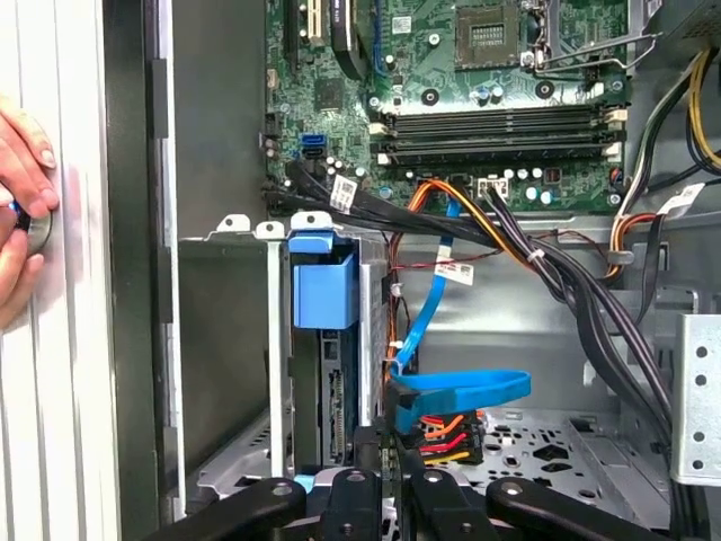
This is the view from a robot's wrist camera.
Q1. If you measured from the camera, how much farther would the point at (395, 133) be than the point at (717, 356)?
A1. 15.4 centimeters behind.

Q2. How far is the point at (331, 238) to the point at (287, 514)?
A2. Roughly 10.8 centimeters.

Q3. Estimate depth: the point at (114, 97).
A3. 17.9 centimeters from the camera.

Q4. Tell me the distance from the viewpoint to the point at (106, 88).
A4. Looks like 18.0 centimeters.

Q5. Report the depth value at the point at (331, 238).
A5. Roughly 18.4 centimeters from the viewpoint.

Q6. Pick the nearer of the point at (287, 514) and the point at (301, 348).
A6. It's the point at (287, 514).

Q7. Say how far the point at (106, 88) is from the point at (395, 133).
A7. I'd say 18.2 centimeters.

